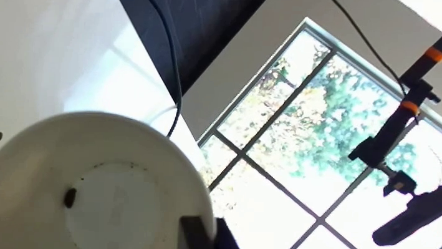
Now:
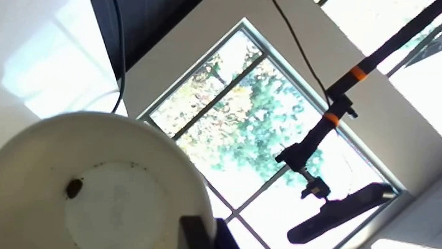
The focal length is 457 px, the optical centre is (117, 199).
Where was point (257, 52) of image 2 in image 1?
[326, 51]
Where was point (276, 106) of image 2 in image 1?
[354, 103]
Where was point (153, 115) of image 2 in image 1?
[220, 128]
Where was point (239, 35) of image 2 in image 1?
[303, 36]
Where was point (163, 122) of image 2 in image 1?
[233, 134]
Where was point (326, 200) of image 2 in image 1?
[413, 194]
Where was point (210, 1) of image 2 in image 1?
[268, 6]
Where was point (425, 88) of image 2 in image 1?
out of view
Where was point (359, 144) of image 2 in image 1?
out of view
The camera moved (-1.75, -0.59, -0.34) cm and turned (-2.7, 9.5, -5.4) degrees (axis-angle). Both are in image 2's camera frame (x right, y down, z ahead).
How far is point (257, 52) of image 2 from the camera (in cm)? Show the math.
Same point in image 1: (326, 51)
Lens distortion: small
With the camera's turn undone = (326, 51) rotated by (2.7, -9.5, 5.4) degrees = (256, 53)
Disparity in x = 256 - 257 = -1 px, too small to triangulate
Depth ~ 383.7 cm
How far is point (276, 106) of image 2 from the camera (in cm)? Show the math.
Same point in image 1: (354, 103)
Lens distortion: small
With the camera's turn undone = (354, 103) rotated by (2.7, -9.5, 5.4) degrees = (275, 106)
Disparity in x = 275 - 276 = -1 px, too small to triangulate
Depth ~ 386.1 cm
